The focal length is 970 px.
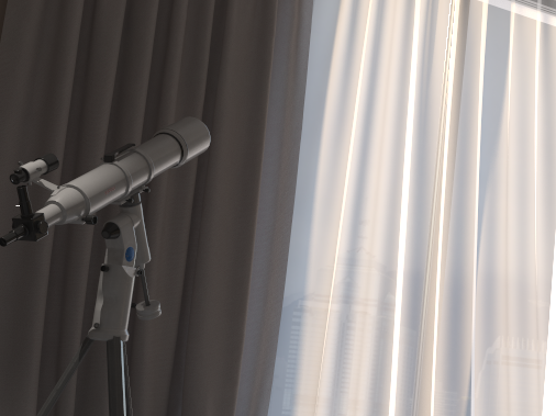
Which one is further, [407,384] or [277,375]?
[407,384]

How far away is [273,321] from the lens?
3.52 m

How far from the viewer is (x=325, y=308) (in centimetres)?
367

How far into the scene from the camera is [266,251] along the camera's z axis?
3517mm

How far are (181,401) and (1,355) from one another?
1.94 feet

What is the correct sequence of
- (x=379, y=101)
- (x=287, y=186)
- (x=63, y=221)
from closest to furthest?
1. (x=63, y=221)
2. (x=287, y=186)
3. (x=379, y=101)

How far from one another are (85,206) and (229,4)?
1274 mm

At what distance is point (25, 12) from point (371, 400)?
1.85 meters

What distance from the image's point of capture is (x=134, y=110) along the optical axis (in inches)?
132

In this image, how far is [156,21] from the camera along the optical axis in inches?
138

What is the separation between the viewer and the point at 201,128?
9.74ft

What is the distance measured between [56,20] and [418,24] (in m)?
1.40

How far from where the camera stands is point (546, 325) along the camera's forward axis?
13.7 feet

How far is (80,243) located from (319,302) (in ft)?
2.98

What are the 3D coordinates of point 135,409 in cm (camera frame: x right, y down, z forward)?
(-44, 64, 321)

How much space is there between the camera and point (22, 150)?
3277 millimetres

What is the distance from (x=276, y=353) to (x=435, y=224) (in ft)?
2.80

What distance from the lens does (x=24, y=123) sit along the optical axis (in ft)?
10.8

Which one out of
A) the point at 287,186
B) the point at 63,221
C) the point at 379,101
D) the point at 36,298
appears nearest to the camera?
the point at 63,221

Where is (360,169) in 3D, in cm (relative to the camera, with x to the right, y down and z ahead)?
(33, -15, 383)

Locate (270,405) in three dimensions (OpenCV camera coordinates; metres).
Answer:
(-0.02, 0.72, 3.60)

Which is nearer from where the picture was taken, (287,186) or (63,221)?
(63,221)

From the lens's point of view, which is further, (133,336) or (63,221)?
(133,336)
